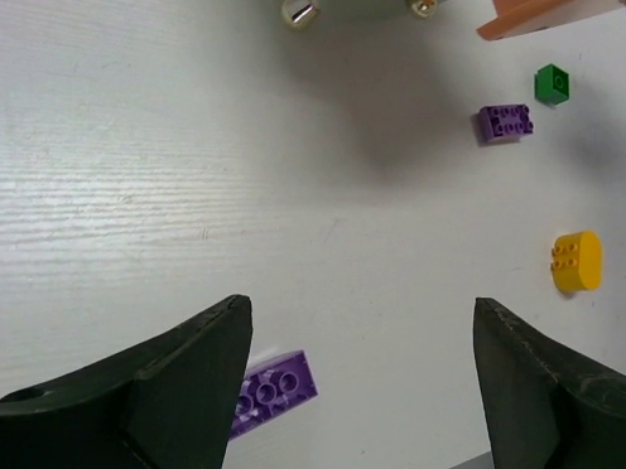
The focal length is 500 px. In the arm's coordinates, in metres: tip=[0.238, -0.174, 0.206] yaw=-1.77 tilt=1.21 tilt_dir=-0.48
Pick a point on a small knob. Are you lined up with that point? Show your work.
Small knob: pixel (422, 3)
Going straight down, the gripper lands at: (180, 336)
Gap right in the picture ≈ 0.132 m
Gap up in the picture ≈ 0.251 m
Picture right, in the arm's axes = (cos(yaw), sin(yaw)) = (cos(-1.77), sin(-1.77)) = (-0.198, -0.980)
Picture up, in the arm's axes = (-sin(yaw), cos(yaw)) = (0.980, -0.198)
Move = gap right × picture right + gap up × picture up = 0.132 × (-0.198, -0.980) + 0.251 × (0.980, -0.198) = (0.220, -0.179) m
New position = tip + move = (0.238, -0.174) + (0.220, -0.179) = (0.458, -0.353) m
Length of the move = √(0.220² + (-0.179)²) = 0.284 m
Lined up (within 0.02 m)? 0.284 ≥ 0.02, so no
